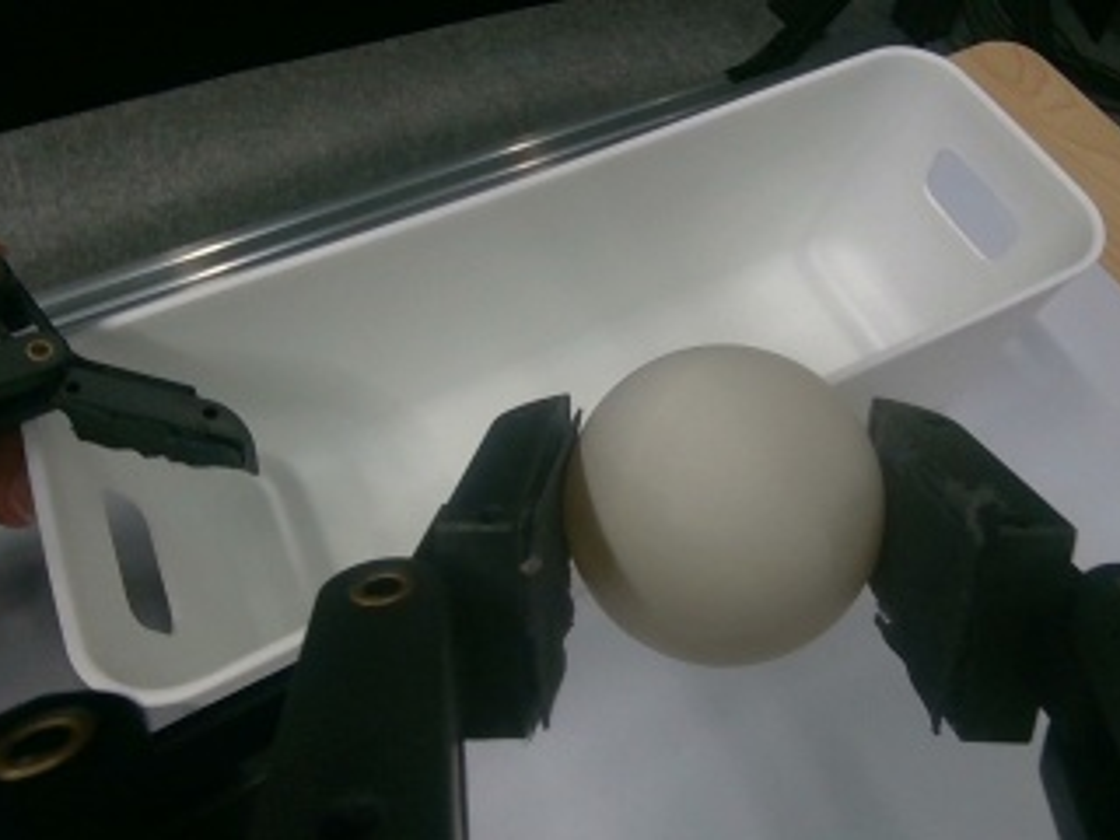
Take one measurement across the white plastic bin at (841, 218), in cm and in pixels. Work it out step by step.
True span ≈ 27.4 cm
Edges: (50, 559), (1005, 116)
Span in the image = √((1005 − 50)² + (559 − 116)²) = 1053 px
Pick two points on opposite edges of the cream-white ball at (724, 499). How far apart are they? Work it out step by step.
True span ≈ 3.8 cm
Edges: (724, 348), (724, 663)
Span in the image = 663 − 348 = 315 px
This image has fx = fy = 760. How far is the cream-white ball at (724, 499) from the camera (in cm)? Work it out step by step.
Depth = focal length × true span / span in the image = 760 × 3.8 / 315 = 9.2 cm
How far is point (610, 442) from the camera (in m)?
0.090
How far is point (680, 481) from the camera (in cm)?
8.5
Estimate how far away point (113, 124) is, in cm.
122.6
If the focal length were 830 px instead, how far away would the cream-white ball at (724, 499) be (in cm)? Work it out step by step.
Depth = focal length × true span / span in the image = 830 × 3.8 / 315 = 10.0 cm
